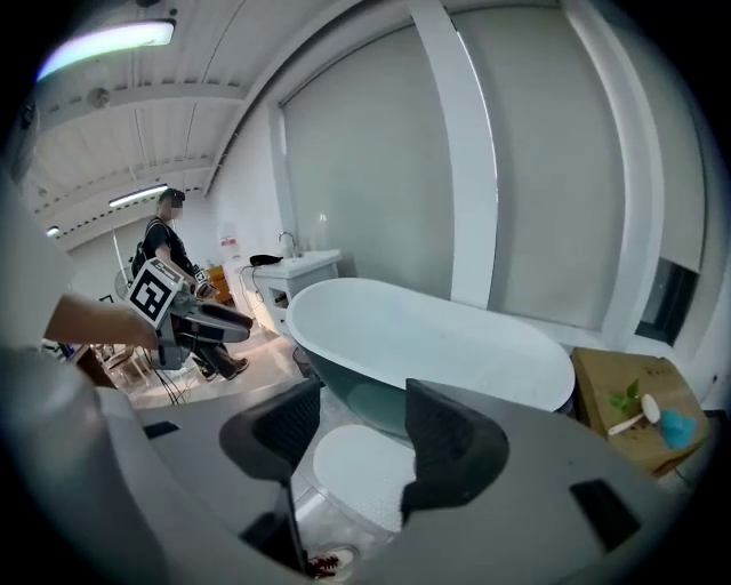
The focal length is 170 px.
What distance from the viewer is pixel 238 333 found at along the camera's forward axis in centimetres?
24.6

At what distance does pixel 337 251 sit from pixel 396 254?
0.455 metres

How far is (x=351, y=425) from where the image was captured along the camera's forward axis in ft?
2.603

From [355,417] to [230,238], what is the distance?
228.2 centimetres

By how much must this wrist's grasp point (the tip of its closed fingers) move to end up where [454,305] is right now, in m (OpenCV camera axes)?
(0.499, 0.016, 0.774)

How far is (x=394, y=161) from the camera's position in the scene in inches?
36.23

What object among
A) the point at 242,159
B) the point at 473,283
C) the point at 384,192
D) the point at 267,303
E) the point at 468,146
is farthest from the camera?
the point at 242,159

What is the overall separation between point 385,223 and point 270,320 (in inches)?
47.54

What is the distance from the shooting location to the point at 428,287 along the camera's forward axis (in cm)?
113.4

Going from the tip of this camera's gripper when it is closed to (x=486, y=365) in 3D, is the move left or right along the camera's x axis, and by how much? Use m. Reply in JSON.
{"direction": "right", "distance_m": 0.619}

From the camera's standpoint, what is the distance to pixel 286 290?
996 mm

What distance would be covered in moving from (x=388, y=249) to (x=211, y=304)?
1.100 meters

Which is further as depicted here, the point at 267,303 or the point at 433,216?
the point at 267,303

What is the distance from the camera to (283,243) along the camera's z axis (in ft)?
4.841

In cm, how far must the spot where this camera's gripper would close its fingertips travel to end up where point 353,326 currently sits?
94.4

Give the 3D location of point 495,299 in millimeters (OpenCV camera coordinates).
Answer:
(800, 42, 906)

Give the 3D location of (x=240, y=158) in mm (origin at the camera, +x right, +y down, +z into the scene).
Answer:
(-1589, -1736, 1598)

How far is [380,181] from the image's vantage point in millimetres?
1024

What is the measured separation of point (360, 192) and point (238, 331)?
1.206 meters

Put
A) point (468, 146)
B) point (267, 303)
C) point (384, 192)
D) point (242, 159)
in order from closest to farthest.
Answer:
point (468, 146)
point (384, 192)
point (267, 303)
point (242, 159)

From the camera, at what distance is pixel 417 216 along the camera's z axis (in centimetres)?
99.1

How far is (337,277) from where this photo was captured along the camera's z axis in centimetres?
131.8

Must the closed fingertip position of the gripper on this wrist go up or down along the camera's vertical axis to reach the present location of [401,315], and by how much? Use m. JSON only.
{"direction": "down", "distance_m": 0.085}

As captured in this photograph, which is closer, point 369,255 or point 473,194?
point 473,194

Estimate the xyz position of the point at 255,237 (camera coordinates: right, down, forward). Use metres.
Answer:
(-1.395, -0.719, 1.950)

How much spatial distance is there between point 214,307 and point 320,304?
706 mm

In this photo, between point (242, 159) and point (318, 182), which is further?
point (242, 159)
